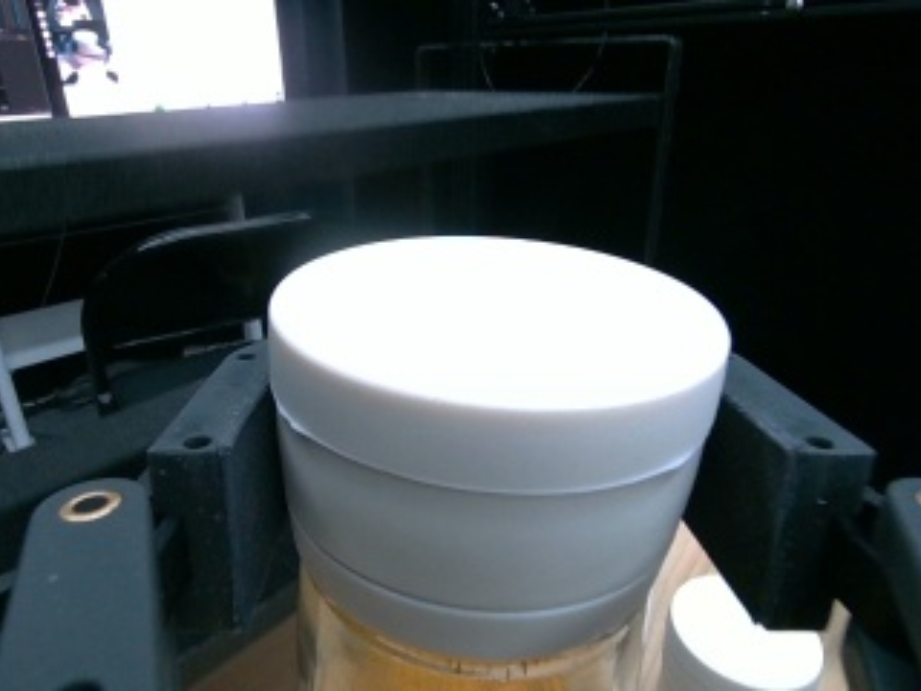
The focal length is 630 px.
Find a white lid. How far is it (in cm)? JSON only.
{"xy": [484, 355], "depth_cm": 7.0}
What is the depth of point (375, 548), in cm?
7.3
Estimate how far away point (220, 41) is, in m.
1.857
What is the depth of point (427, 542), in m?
0.070
